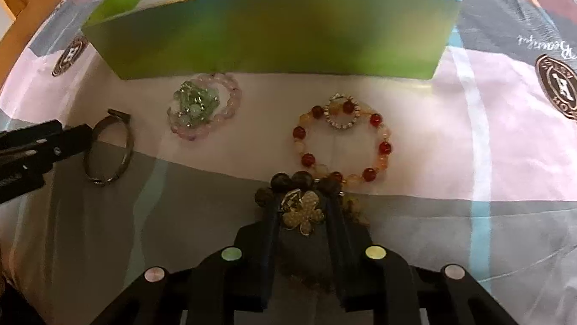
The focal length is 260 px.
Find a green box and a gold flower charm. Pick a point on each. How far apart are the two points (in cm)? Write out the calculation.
Green box: at (307, 28), depth: about 14.5 cm
Gold flower charm: at (307, 214), depth: about 12.2 cm
Gap in the image plane: about 10.1 cm
Depth gap = 14.5 - 12.2 = 2.3 cm
Straight-line distance = sqrt(gap in the image plane^2 + depth gap^2) = sqrt(10.1^2 + 2.3^2) = 10.4 cm
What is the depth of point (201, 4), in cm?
13.1
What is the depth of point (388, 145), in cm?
14.9
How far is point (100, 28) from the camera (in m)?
0.14
